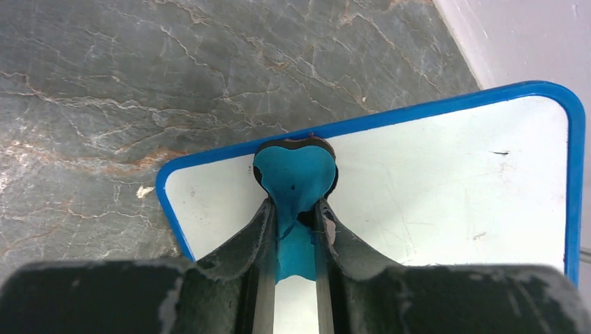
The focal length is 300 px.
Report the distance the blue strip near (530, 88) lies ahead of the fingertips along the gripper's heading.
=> The blue strip near (530, 88): 2.0 cm.
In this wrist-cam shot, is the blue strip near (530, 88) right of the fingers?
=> Yes.
